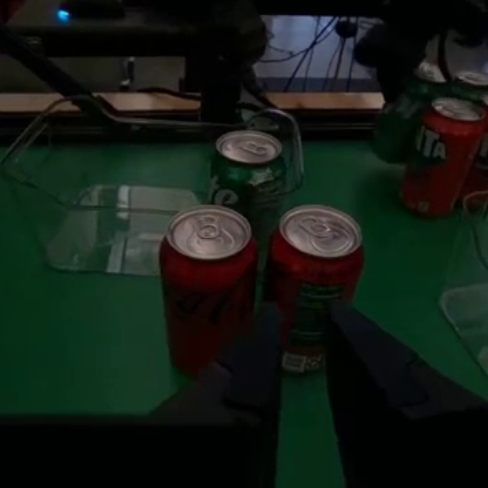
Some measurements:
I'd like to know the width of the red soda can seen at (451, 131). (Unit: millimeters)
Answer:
My estimate is 59 millimeters.
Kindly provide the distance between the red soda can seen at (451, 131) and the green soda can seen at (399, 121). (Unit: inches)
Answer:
They're about 2.8 inches apart.
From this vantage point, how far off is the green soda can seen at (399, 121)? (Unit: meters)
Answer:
Maybe 0.503 meters.
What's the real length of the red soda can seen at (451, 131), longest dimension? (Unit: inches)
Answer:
Estimated 5.0 inches.
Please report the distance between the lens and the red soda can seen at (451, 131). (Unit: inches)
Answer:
About 17.5 inches.
